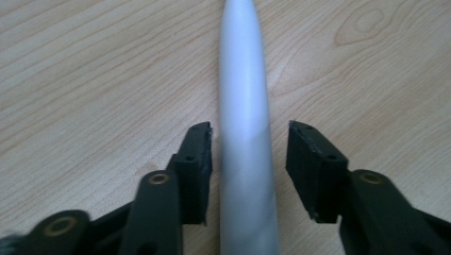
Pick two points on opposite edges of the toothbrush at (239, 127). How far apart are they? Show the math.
Actual size ~ 2.0 cm
Edge pixels: (221, 127), (269, 127)
Size in pixels = 269 - 221 = 48 px
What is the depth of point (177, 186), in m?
0.066
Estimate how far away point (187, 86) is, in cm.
13.1
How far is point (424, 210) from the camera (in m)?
0.121
